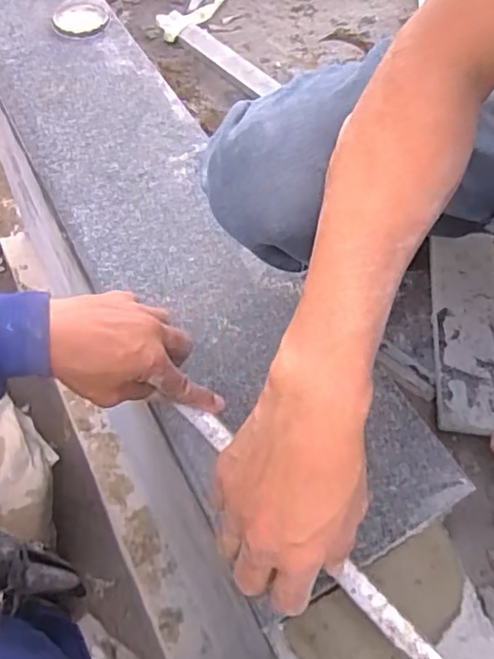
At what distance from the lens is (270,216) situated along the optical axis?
436 millimetres

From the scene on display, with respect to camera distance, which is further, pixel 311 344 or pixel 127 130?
pixel 127 130

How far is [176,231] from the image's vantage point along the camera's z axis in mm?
703

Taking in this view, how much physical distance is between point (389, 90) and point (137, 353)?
0.900 feet

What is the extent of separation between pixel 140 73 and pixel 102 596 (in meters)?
1.29

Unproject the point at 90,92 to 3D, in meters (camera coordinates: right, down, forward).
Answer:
(-0.226, -0.342, 0.801)

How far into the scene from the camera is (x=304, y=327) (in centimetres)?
38.2

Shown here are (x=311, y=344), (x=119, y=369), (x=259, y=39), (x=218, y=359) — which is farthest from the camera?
(x=259, y=39)

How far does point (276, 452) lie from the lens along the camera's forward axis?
1.262ft

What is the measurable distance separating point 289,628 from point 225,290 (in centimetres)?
31.6

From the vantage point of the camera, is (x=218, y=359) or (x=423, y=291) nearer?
(x=218, y=359)

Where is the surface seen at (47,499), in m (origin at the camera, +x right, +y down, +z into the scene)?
(-0.474, 0.380, 1.463)

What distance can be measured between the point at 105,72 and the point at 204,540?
1.05 meters

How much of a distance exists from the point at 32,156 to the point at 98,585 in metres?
1.22

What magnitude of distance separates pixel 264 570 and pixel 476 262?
525mm

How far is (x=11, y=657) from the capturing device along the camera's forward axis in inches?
17.06

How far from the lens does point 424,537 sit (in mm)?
583

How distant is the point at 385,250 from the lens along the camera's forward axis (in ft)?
1.23

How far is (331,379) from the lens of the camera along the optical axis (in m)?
0.37

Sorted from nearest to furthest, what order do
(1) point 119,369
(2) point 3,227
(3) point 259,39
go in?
(1) point 119,369
(3) point 259,39
(2) point 3,227

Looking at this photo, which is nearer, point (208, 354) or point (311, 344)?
point (311, 344)

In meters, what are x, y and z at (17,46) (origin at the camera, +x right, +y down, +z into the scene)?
(-0.354, -0.434, 0.838)

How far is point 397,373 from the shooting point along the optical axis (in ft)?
2.45
